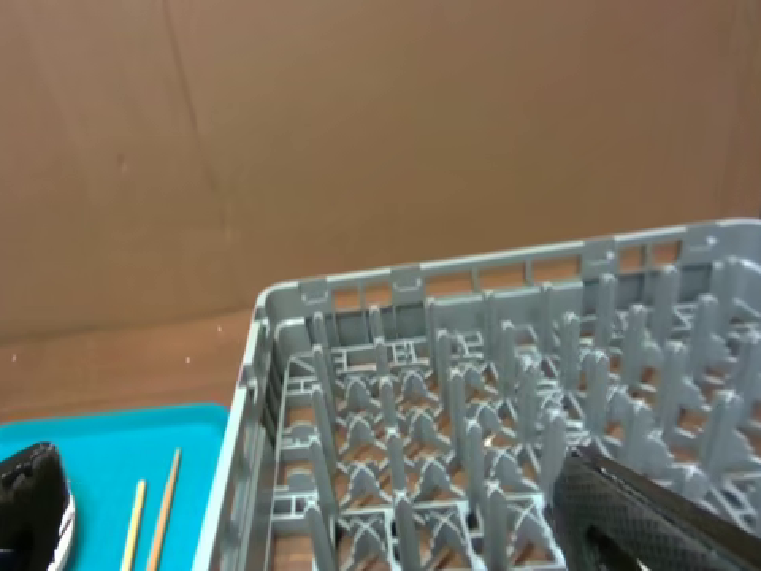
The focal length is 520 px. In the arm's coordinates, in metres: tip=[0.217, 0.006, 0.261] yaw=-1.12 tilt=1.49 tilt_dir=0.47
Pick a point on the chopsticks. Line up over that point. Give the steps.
Chopsticks: pixel (162, 521)
Spot straight below the gripper: below the picture
Offset right in the picture: about -0.167 m
Offset up in the picture: about 0.200 m
Picture right, in the arm's axes = (cos(yaw), sin(yaw)) = (cos(-1.12), sin(-1.12)) = (0.436, -0.900)
Picture up, in the arm's axes = (-sin(yaw), cos(yaw)) = (0.900, 0.436)
Move = offset right * picture right + offset up * picture up = -0.167 * (0.436, -0.900) + 0.200 * (0.900, 0.436) = (0.107, 0.238) m
Target = tip + move = (0.217, 0.006) + (0.107, 0.238) = (0.324, 0.244) m
Distance to move = sqrt(0.107^2 + 0.238^2) = 0.261 m
Already lined up (within 0.02 m)? 0.261 >= 0.02, so no
